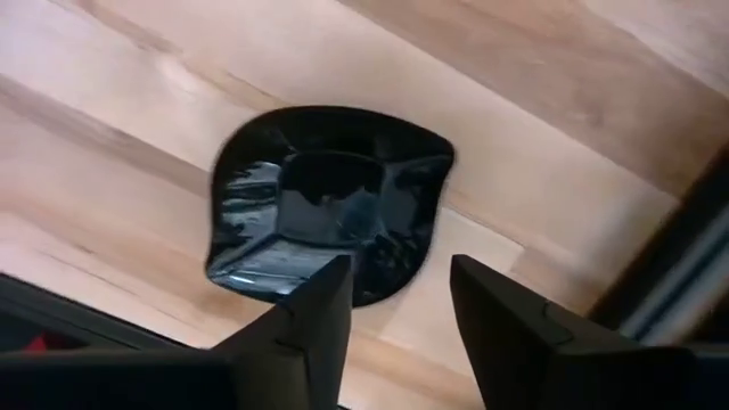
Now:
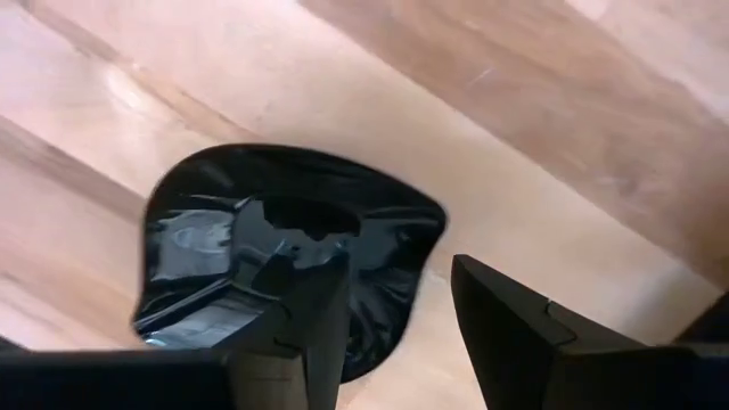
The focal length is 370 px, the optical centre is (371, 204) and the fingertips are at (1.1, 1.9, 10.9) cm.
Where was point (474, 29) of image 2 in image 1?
[465, 2]
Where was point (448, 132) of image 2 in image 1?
[448, 87]
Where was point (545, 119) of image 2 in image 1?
[523, 69]
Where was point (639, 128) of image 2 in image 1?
[600, 70]
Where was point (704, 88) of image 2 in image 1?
[648, 33]
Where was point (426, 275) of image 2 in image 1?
[443, 210]
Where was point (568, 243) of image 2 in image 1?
[554, 173]
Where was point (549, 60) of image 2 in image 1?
[523, 21]
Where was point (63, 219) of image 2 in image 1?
[132, 194]
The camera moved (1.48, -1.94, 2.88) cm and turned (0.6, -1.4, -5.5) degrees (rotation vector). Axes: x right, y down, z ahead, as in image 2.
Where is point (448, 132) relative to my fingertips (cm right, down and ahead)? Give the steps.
Match in image 1: (448, 87)
Lens distortion: small
Without the rotation = (448, 87) rotated by (-0.6, 1.4, 5.5) degrees = (468, 99)
Parallax in y = 99 - 132 = -33 px
Pixels from centre = 99 - 204 = -105 px
Depth = (focal length * move down - pixels from centre * move ahead) / parallax = (370 * (-1.94) - (-105) * 2.88) / (-33) = (-717.8 - (-302.4)) / (-33) = -415.4 / (-33) = 12.6 cm
Right of the camera = (x - centre x) * depth / focal length = (448 - 371) * 12.6 / 370 = 2.6 cm
Down from the camera = (y - centre y) * depth / focal length = (132 - 204) * 12.6 / 370 = -2.5 cm
From the fingertips = (right, down, depth) - fingertips = (2.6, -2.5, 12.6) - (1.1, 1.9, 10.9) = (1.5, -4.4, 1.7) cm
Between the fingers? no
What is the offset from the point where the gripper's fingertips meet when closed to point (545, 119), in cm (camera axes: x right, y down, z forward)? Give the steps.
Match in image 1: (523, 69)
Lens distortion: small
Without the rotation = (523, 69) rotated by (-0.6, 1.4, 5.5) degrees = (545, 88)
Parallax in y = 88 - 119 = -31 px
Pixels from centre = 88 - 204 = -116 px
Depth = (focal length * move down - pixels from centre * move ahead) / parallax = (370 * (-1.94) - (-116) * 2.88) / (-31) = (-717.8 - (-334.08)) / (-31) = -383.72 / (-31) = 12.4 cm
Right of the camera = (x - centre x) * depth / focal length = (545 - 371) * 12.4 / 370 = 5.8 cm
Down from the camera = (y - centre y) * depth / focal length = (119 - 204) * 12.4 / 370 = -2.8 cm
From the fingertips = (right, down, depth) - fingertips = (5.8, -2.8, 12.4) - (1.1, 1.9, 10.9) = (4.7, -4.7, 1.5) cm
Between the fingers? no
